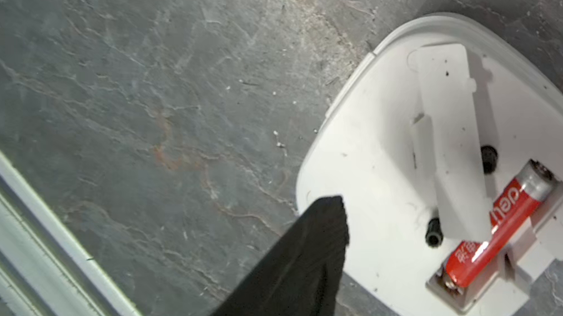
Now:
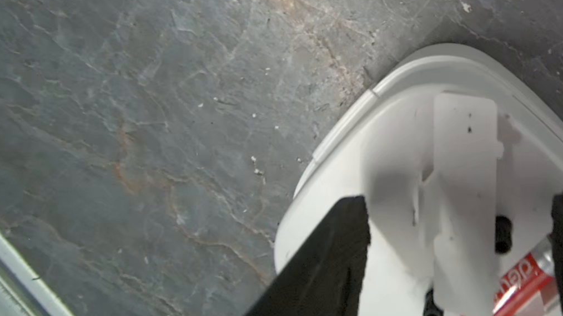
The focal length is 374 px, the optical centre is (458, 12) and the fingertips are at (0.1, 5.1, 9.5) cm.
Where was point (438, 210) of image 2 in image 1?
[432, 149]
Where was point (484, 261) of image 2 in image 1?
[477, 187]
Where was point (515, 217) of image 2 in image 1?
[499, 145]
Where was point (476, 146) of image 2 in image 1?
[454, 85]
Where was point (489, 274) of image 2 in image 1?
[482, 197]
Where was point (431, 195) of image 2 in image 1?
[425, 136]
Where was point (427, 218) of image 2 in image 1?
[425, 158]
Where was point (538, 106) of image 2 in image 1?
[520, 60]
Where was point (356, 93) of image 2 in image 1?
[362, 65]
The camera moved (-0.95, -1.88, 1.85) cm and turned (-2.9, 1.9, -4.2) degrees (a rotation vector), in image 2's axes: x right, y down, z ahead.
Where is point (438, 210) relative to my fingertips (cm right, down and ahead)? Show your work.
Match in image 1: (432, 149)
Lens distortion: small
Without the rotation = (432, 149) rotated by (2.9, -1.9, 4.2) degrees = (411, 126)
Shift in y = 126 - 210 = -84 px
Pixels from centre = 126 - 12 = 114 px
Depth = (focal length * move down - pixels from centre * move ahead) / shift = (374 * (-1.88) - 114 * 1.85) / (-84) = (-703.12 - 210.9) / (-84) = -914.02 / (-84) = 10.9 cm
Right of the camera ≈ -0.6 cm
Down from the camera ≈ 5.4 cm
From the fingertips = (right, down, depth) - fingertips = (-0.6, 5.4, 10.9) - (0.1, 5.1, 9.5) = (-0.7, 0.3, 1.4) cm
Is that point where the fingertips would close? maybe
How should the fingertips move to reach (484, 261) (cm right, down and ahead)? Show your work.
Match in image 1: (477, 187)
Lens distortion: small
Without the rotation = (477, 187) rotated by (2.9, -1.9, 4.2) degrees = (452, 165)
Shift in y = 165 - 261 = -96 px
Pixels from centre = 165 - 12 = 153 px
Depth = (focal length * move down - pixels from centre * move ahead) / shift = (374 * (-1.88) - 153 * 1.85) / (-96) = (-703.12 - 283.05) / (-96) = -986.17 / (-96) = 10.3 cm
Right of the camera ≈ 0.7 cm
Down from the camera ≈ 6.4 cm
From the fingertips = (right, down, depth) - fingertips = (0.7, 6.4, 10.3) - (0.1, 5.1, 9.5) = (0.6, 1.3, 0.8) cm
Is that point where the fingertips would close? maybe
